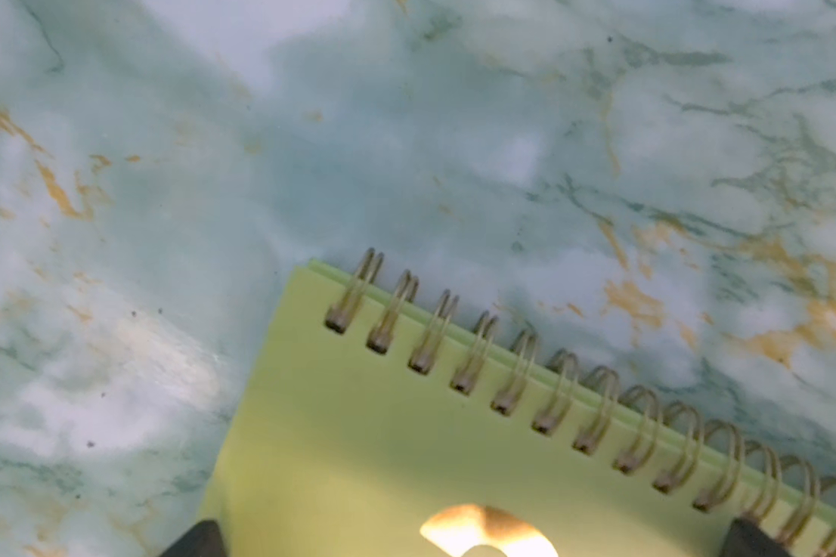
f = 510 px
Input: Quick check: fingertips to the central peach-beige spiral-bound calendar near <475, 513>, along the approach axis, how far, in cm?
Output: about 0.7 cm
